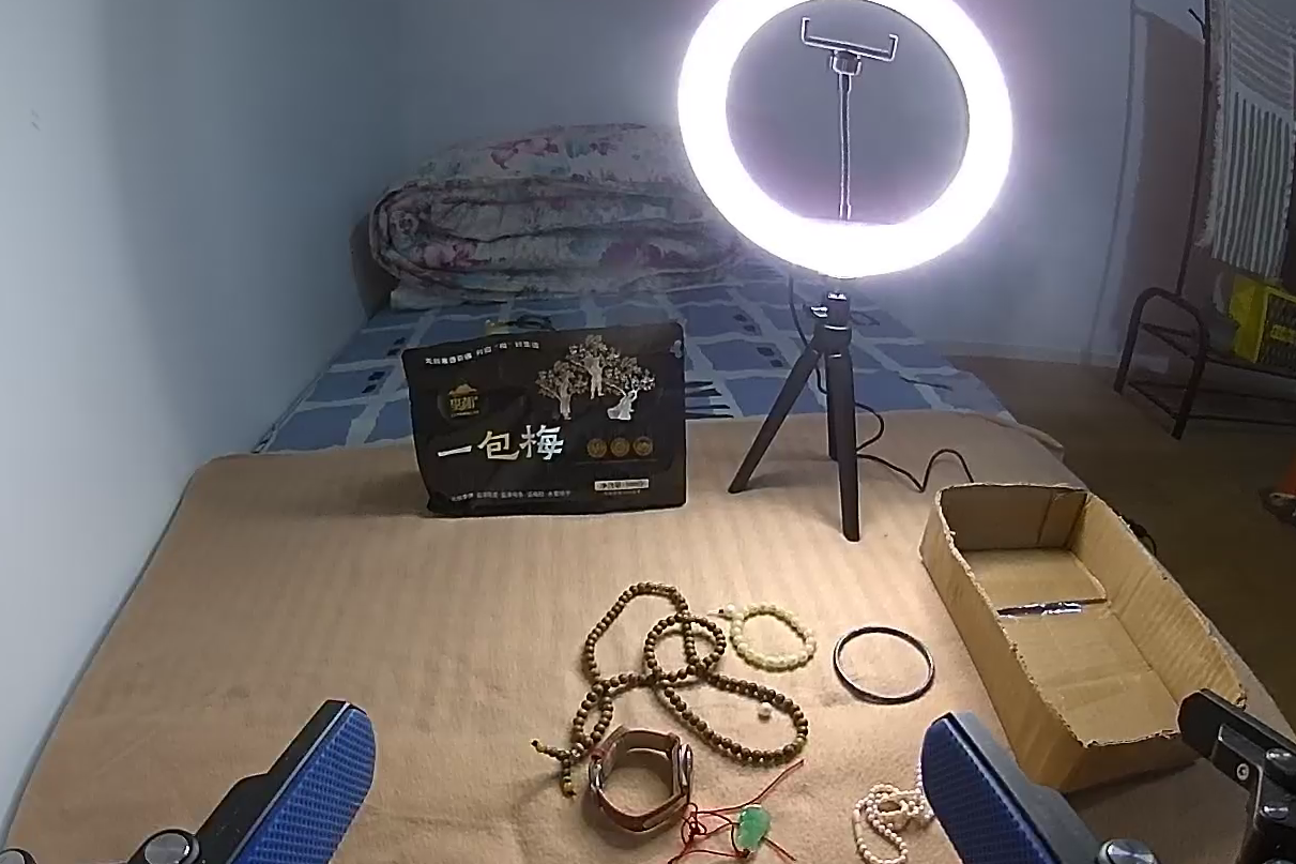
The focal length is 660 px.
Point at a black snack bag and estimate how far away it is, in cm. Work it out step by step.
Location: (523, 420)
Opposite edges: (413, 430), (685, 413)
Size in the image = sqrt((685 - 413)^2 + (430 - 413)^2) = 273 px
Physical size ≈ 23.6 cm
Depth = focal length * physical size / size in the image = 660 * 23.6 / 273 = 57.1 cm
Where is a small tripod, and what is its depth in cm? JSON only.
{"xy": [833, 329], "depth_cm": 51.6}
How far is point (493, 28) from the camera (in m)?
1.21
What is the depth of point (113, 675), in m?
0.39
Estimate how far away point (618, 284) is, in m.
1.23
